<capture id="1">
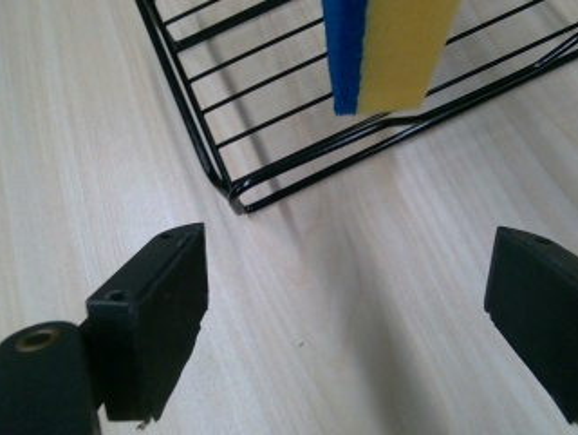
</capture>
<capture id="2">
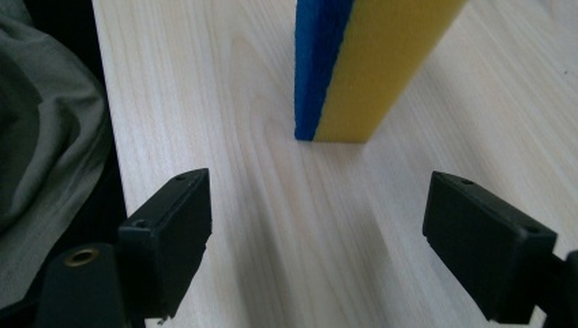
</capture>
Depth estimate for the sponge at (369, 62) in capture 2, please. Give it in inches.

3.6

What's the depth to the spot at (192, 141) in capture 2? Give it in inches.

5.4

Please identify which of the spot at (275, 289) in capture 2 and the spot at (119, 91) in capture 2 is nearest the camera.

spot at (275, 289) in capture 2

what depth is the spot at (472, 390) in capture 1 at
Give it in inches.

5.9

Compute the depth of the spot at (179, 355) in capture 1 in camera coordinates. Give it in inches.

3.2

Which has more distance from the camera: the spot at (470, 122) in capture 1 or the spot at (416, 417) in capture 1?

spot at (470, 122) in capture 1

